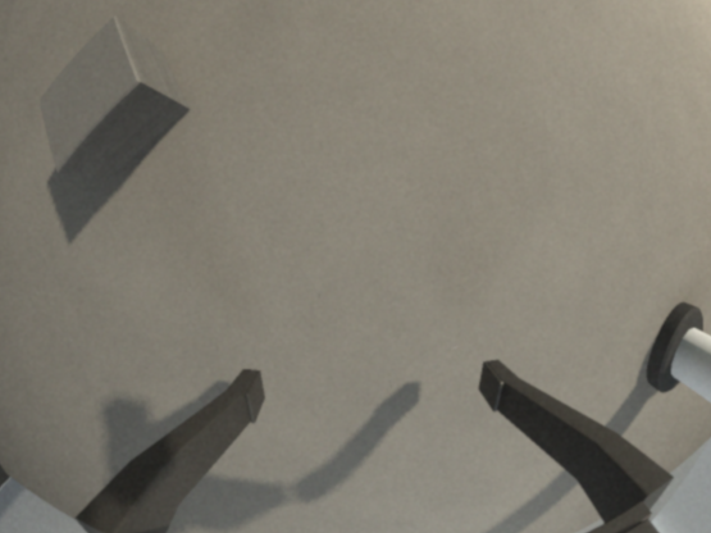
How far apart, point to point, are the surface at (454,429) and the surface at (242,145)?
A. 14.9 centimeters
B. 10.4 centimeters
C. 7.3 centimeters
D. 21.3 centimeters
D. 21.3 centimeters
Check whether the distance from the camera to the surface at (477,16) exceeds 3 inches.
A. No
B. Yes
B. Yes
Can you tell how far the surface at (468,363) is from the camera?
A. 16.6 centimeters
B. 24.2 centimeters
A. 16.6 centimeters
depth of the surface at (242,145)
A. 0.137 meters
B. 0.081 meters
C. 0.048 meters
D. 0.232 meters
A. 0.137 meters
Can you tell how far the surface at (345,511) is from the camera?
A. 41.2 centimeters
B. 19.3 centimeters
B. 19.3 centimeters
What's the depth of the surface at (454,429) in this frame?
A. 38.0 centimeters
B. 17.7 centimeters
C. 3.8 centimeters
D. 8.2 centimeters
B. 17.7 centimeters
